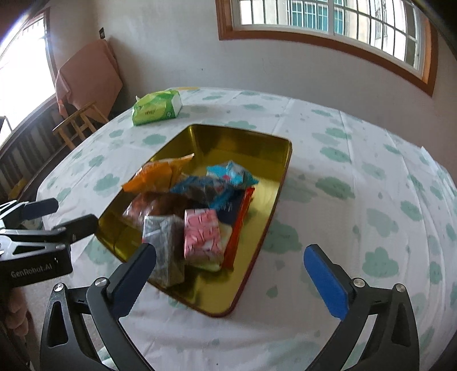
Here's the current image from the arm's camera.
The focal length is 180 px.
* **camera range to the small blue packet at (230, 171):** 0.17 meters
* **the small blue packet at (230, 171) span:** 0.05 meters
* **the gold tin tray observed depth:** 0.16 meters
